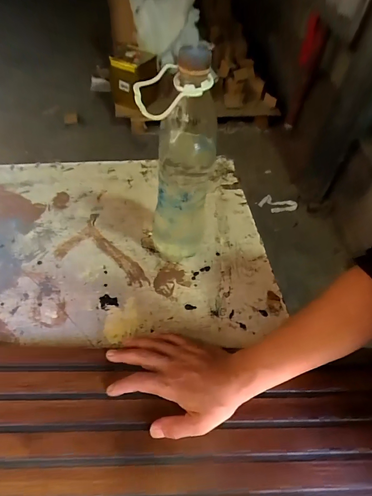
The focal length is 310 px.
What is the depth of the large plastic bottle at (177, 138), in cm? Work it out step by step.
Edge pixels: (168, 64), (193, 255)
Actual size ≈ 24.9 cm
Apparent size = √((193 − 168)² + (255 − 64)²) = 193 px
Depth = focal length × actual size ÷ apparent size = 310 × 24.9 ÷ 193 = 40.0 cm
